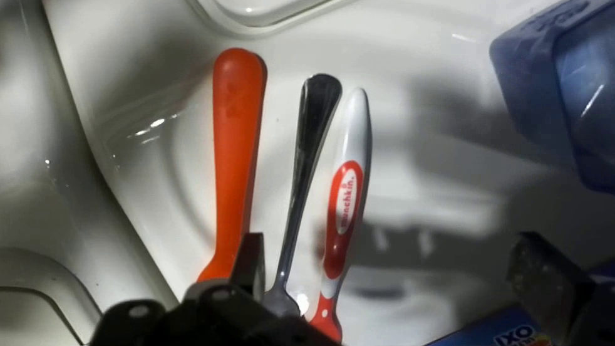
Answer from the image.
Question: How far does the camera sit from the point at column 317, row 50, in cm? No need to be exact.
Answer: 23 centimetres

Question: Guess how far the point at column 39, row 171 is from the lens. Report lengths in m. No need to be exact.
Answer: 0.23 metres

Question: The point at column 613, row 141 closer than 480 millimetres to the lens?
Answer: yes

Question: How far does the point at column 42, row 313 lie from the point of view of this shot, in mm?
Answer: 240 millimetres

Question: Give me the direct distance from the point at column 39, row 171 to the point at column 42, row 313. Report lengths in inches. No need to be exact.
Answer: 3 inches

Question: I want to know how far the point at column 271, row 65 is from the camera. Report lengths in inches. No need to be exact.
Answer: 9 inches

